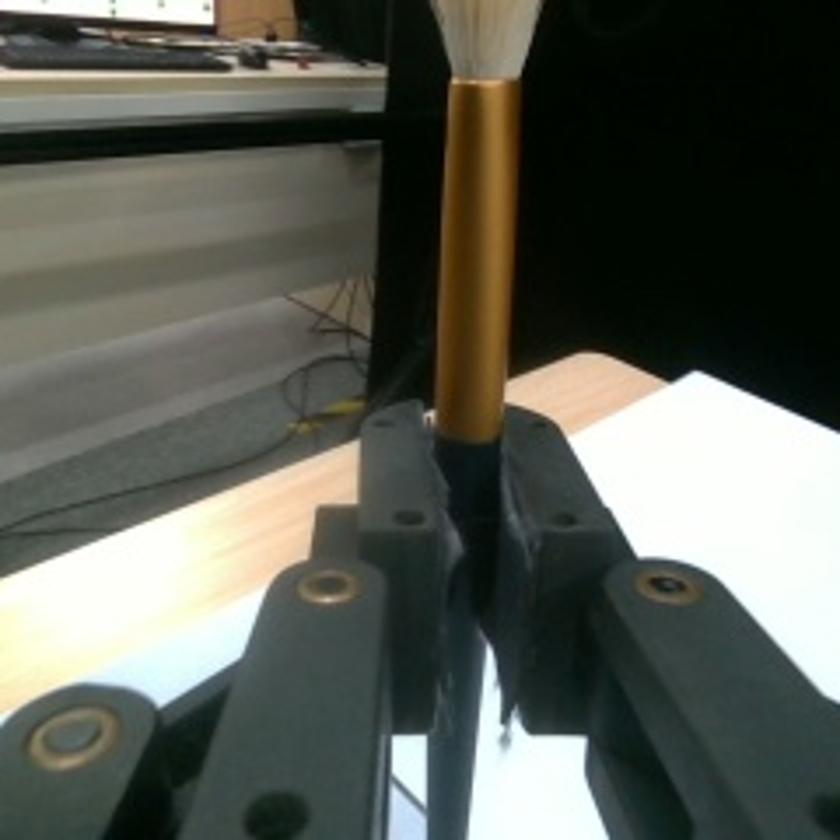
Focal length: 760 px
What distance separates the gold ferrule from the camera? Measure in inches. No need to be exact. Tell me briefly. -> Maybe 3 inches.
